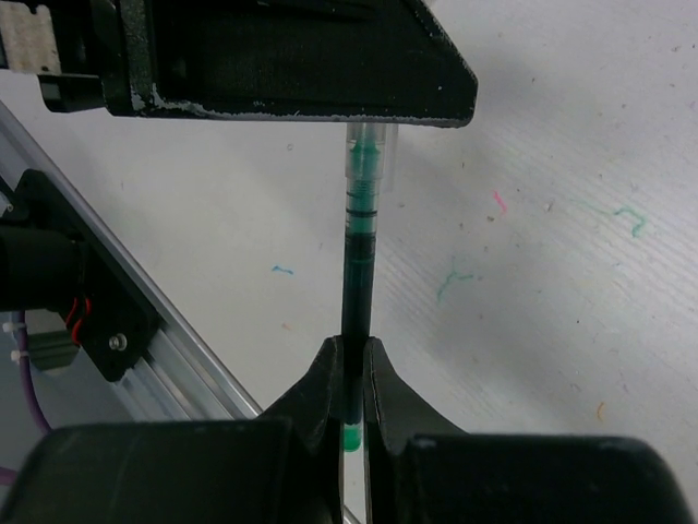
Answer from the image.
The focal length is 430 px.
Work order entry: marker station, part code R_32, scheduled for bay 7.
I'd like the distance from the camera to the white table at pixel x=545, y=218. Reply in plain English. The camera sees the white table at pixel x=545, y=218 at a depth of 21.7 cm.
So how far away from us is the spot at pixel x=118, y=317 in this picture? Reply in plain English. The distance from the camera to the spot at pixel x=118, y=317 comes out to 32.2 cm.
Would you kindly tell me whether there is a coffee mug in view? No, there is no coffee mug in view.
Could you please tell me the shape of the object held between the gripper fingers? A long, thin cylinder.
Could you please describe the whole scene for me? A black gripper holds a dark, green-tipped pen upright in the frame, with its far end meeting another black device at the top. Behind it is a white surface with a few small coloured squiggles and specks. A silver metal rail runs along the left side, beside a black bracket and a purple cable.
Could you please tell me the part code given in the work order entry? The part code is R_32.
